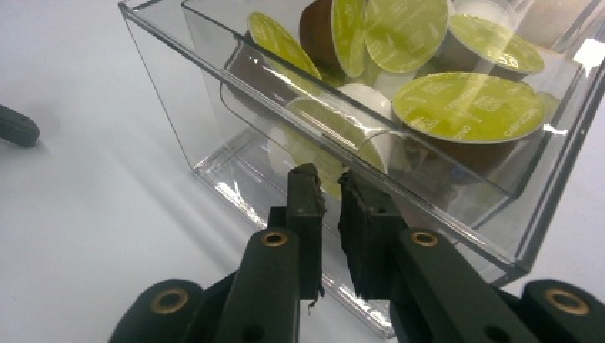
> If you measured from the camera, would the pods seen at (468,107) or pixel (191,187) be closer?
pods seen at (468,107)
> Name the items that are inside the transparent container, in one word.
Pods
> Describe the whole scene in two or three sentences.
A clear plastic box sits on a white surface, holding several pods with yellow-green lids. The dark jaws of a gripper reach in from the bottom of the picture, in front of the box. Part of a dark object is visible at the left edge.
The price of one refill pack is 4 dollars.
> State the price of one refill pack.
One refill pack costs 4 dollars.
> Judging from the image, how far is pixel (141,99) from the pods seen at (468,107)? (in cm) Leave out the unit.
23.8
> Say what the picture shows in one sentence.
The picture shows a black gripper in front of a clear box of pods with yellow-green lids on a white surface.
